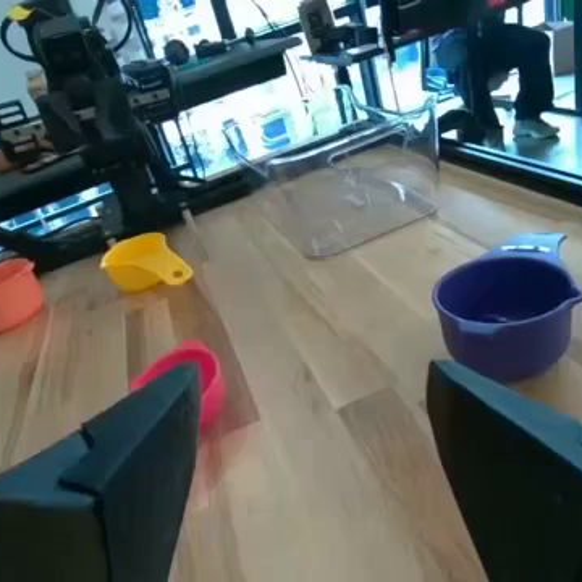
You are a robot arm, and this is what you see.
Input: If the screen darkens row by row starting at the top, which of the dark purple-blue measuring cup located at (506, 298) or the red cup located at (212, 395) goes dark first?
1) the dark purple-blue measuring cup
2) the red cup
Output: 1) the dark purple-blue measuring cup
Input: Which of the red cup located at (212, 395) or the dark purple-blue measuring cup located at (506, 298) does not have the other one to its right, from the camera's view?
1) the dark purple-blue measuring cup
2) the red cup
Output: 1) the dark purple-blue measuring cup
Input: Suppose the red cup located at (212, 395) is pushed on its left side, camera view. Does it slide toward the dark purple-blue measuring cup located at (506, 298)?
1) no
2) yes
Output: 2) yes
